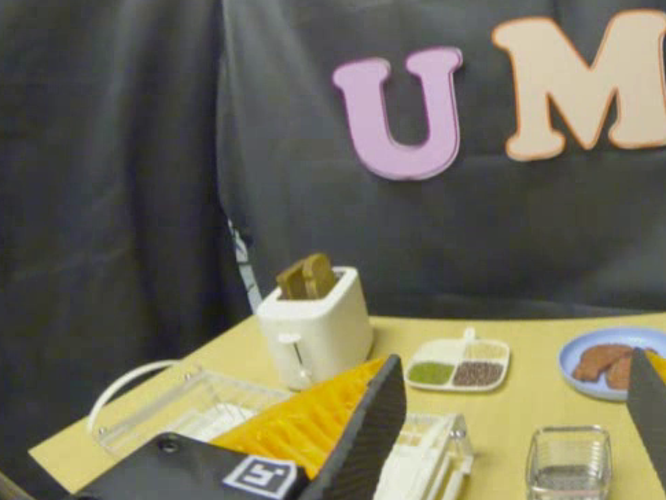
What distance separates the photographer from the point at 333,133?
3.392 ft

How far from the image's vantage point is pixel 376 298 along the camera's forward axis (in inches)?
44.13

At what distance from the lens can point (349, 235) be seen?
43.13 inches

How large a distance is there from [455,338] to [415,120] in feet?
1.71

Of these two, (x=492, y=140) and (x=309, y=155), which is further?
(x=309, y=155)

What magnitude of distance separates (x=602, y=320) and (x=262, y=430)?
29.97 inches

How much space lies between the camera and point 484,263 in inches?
37.05

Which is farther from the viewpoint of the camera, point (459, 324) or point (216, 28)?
point (216, 28)

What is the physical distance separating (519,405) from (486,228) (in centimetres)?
48.1

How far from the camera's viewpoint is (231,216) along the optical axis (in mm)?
1220

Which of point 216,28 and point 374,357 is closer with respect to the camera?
point 374,357

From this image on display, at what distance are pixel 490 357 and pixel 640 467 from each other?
0.33m

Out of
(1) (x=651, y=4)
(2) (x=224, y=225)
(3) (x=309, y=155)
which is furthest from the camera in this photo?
(2) (x=224, y=225)

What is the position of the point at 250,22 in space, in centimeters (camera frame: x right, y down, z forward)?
(-27.7, -65.2, 105.2)

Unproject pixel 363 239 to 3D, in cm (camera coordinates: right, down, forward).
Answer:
(7.2, -2.8, 108.0)

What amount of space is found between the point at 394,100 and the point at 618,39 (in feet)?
1.63

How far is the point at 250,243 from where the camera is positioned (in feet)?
4.10

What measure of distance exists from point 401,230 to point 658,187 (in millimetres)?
569

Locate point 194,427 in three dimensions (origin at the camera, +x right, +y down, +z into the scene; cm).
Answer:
(-25.5, 32.2, 65.0)

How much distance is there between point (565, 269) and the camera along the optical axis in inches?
33.26

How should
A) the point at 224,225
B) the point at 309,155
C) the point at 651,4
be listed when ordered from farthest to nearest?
the point at 224,225, the point at 309,155, the point at 651,4

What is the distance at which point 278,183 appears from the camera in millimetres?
1156

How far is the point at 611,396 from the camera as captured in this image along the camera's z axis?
0.48 metres
